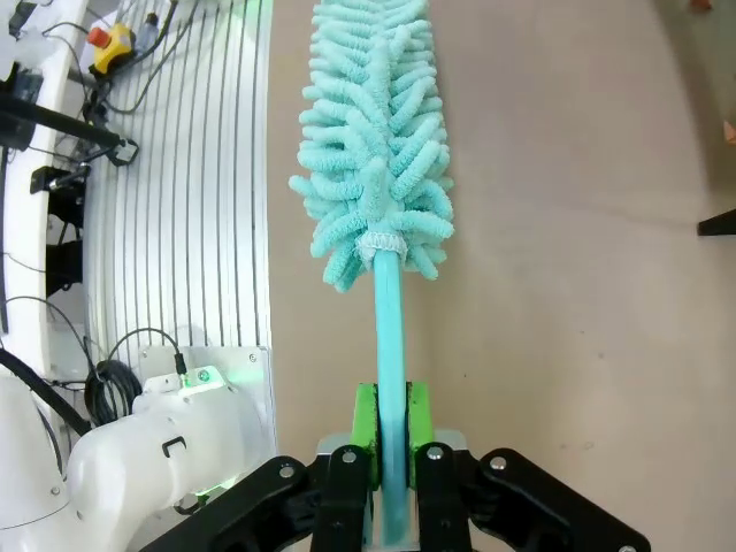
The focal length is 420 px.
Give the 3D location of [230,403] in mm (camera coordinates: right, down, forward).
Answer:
(-177, 155, 512)

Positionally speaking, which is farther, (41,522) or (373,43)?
(41,522)

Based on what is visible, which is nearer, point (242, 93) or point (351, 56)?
point (351, 56)

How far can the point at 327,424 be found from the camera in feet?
1.214

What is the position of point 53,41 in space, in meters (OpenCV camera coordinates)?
(-0.640, -0.498, 0.568)

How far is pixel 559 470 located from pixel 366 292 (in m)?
0.233

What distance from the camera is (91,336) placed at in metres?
0.653

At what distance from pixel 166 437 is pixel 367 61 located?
0.410 metres

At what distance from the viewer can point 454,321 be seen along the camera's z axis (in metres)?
0.338

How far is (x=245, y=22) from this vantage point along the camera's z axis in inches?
22.36

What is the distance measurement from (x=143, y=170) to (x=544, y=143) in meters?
0.612

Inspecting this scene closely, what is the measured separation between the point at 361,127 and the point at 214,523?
143 millimetres

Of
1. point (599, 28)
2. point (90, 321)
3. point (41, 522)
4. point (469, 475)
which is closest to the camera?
point (469, 475)

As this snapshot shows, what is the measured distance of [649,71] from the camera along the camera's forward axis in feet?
0.928

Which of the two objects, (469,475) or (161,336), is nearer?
(469,475)

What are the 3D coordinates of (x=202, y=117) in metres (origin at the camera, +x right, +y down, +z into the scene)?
(-0.255, -0.261, 0.583)

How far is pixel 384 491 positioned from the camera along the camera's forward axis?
0.121m

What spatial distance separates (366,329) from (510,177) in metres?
0.178

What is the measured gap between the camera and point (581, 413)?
30.5cm

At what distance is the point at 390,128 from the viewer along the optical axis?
162 mm

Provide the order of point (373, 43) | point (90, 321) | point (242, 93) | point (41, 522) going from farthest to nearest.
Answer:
point (90, 321)
point (242, 93)
point (41, 522)
point (373, 43)

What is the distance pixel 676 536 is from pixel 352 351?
0.378 m

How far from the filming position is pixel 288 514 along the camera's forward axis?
95 millimetres
